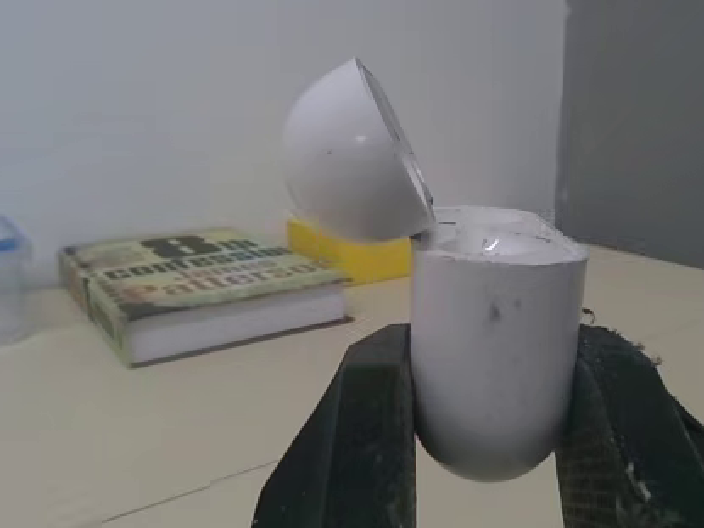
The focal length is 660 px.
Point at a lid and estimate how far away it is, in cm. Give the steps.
Location: (353, 179)
Endpoints: (314, 85), (380, 240)
Apparent span = √((380 - 314)² + (240 - 85)²) = 168 px
Real span ≈ 1.9 cm
Distance = focal length · real span / apparent span = 660 · 1.9 / 168 = 7.5 cm
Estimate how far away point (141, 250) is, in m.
0.60
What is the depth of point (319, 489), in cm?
6.4
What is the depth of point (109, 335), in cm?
47.3
